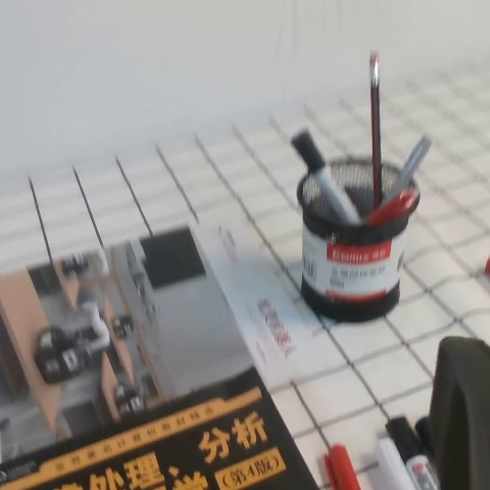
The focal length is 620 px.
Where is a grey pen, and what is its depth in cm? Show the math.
Pixel: (420, 152)
Endpoints: (390, 200), (428, 139)
Apparent span = √((428 - 390)² + (200 - 139)²) = 72 px
Physical span ≈ 5.3 cm
Distance = focal length × physical span / apparent span = 620 × 5.3 / 72 = 45.6 cm
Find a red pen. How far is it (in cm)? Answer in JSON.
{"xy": [340, 474], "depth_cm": 39.4}
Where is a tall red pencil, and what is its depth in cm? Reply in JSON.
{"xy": [377, 165], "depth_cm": 44.5}
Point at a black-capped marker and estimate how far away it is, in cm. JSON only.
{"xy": [422, 474], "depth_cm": 38.8}
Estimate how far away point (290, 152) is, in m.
0.736
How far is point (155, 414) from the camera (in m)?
0.412
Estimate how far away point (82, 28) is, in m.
0.637
